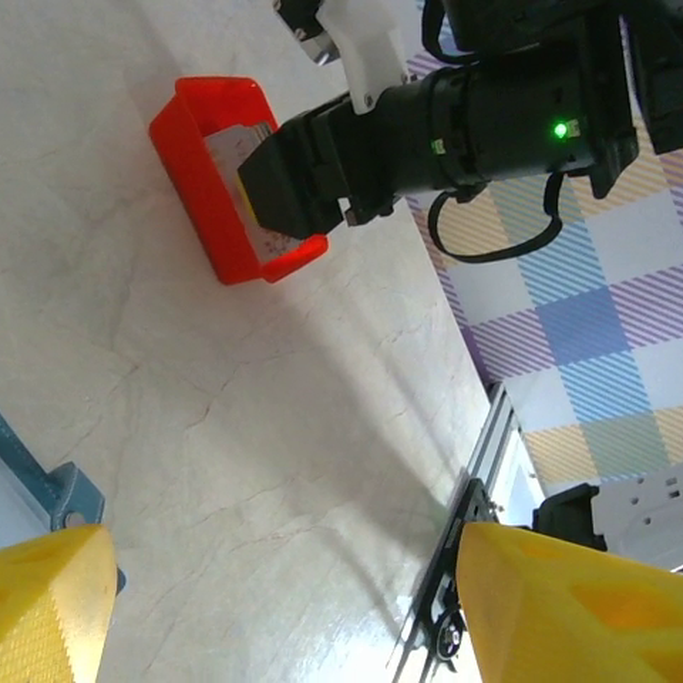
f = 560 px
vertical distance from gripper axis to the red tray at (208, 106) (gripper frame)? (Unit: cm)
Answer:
5.2 up
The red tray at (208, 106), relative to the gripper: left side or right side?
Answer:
left
